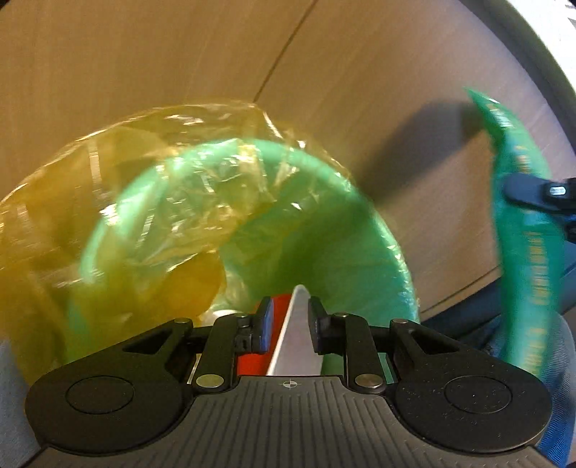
Q: Find the distance between the spot at (334, 95) and the camera. Give it in cm. Roughly is fine. Digits only.
A: 22
Q: Tell me how far into the scene the spot at (309, 95) sits, measured from the camera. Give it in cm. Roughly is fine. Digits only.
A: 22
Q: Report the depth value at the spot at (406, 122). Give it in cm. Roughly is fine. Digits only.
A: 22
Q: The spot at (454, 194) is how far from the spot at (309, 95)? Give it in cm. Roughly is fine. Digits only.
A: 19
